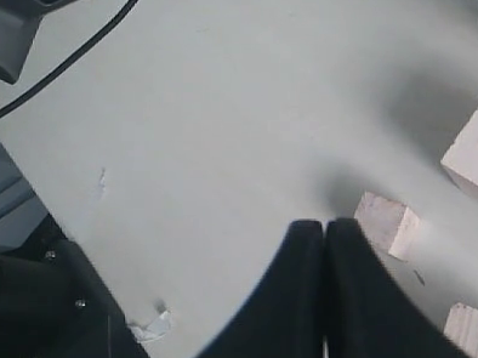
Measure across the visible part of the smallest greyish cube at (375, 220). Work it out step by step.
Physical size ≈ 4.9 cm
Opposite edges: (356, 212), (411, 236)
Size in pixels = √((411 - 356)² + (236 - 212)²) = 60 px
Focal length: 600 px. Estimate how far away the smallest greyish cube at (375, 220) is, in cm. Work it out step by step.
Distance from the camera = focal length · physical size / size in pixels = 600 · 4.9 / 60 = 49.0 cm
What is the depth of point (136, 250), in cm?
62.0
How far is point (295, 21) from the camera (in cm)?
65.6
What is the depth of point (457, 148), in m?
0.433
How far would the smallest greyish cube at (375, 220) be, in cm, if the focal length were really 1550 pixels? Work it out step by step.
Distance from the camera = focal length · physical size / size in pixels = 1550 · 4.9 / 60 = 126.6 cm
